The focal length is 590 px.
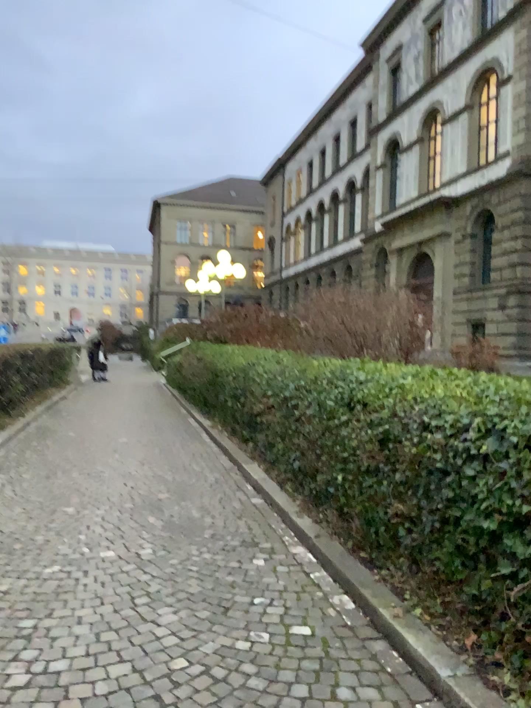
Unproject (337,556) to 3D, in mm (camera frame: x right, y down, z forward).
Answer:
(469, 1347, 3762)

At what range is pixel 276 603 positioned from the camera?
321 cm

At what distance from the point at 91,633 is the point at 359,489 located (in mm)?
1974

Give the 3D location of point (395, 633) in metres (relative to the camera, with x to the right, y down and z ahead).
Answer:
(0.64, 1.40, 2.85)

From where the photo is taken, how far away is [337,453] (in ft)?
14.8

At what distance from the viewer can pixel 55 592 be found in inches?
132

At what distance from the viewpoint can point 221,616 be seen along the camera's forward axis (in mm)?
3037

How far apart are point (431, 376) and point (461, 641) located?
1881 millimetres

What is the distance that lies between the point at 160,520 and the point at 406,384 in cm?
220

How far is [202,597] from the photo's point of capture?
3.26 meters

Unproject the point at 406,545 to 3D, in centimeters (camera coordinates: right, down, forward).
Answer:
(82, 115, 338)

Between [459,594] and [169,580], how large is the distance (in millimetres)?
1649

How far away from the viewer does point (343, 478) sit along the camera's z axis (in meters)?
4.39

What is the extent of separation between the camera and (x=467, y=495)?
2.90 metres

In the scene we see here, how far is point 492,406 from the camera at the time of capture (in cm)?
306

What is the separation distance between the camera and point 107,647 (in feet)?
9.02
